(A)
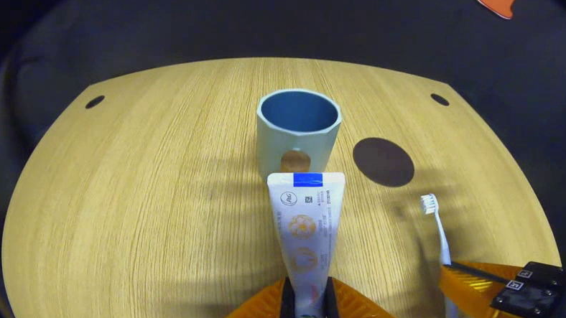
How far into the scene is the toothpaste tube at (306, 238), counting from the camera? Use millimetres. ~114 millimeters.
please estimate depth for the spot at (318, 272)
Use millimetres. ~113 millimeters.
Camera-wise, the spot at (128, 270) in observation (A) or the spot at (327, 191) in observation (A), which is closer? The spot at (327, 191) in observation (A).
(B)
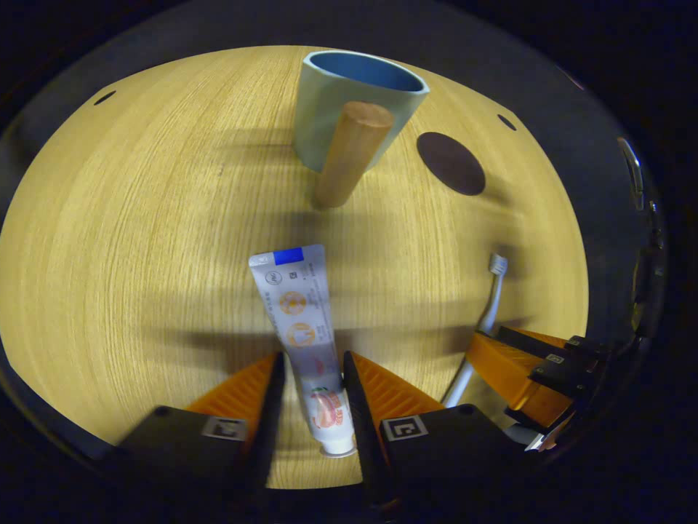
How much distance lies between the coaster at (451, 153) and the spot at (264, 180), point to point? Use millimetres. ~217 millimeters.
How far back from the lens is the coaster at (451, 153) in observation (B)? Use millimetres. ~234 millimeters.
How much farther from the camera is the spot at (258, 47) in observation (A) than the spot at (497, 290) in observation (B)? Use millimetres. 299 millimeters.
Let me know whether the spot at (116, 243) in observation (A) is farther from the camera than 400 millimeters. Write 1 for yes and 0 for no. 0
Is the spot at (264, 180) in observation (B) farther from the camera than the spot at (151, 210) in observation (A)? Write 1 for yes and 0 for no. 0
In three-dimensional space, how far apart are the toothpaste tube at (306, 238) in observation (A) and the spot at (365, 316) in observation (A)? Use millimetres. ~57 millimeters.
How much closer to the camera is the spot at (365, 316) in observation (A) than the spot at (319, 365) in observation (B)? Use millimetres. 48 millimeters.
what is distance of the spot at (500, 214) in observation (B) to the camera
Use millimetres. ~233 millimeters.
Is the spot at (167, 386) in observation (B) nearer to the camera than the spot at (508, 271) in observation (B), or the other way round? The spot at (167, 386) in observation (B).
